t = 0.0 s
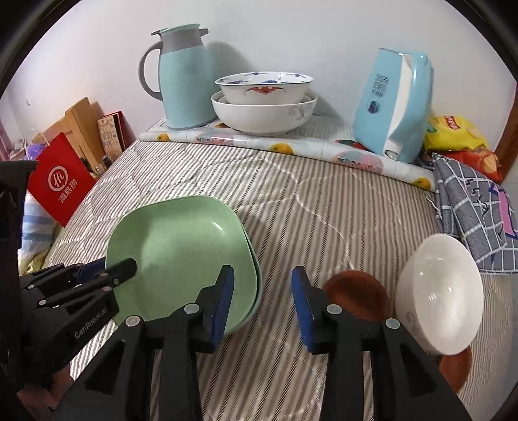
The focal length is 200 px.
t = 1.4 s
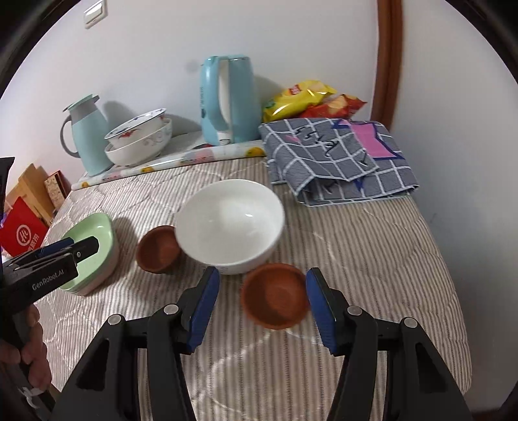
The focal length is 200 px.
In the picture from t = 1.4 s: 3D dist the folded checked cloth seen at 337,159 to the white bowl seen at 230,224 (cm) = 21
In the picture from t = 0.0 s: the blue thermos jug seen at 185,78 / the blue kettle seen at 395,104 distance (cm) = 38
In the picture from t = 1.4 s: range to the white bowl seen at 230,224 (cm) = 26
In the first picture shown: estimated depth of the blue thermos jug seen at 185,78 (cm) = 29
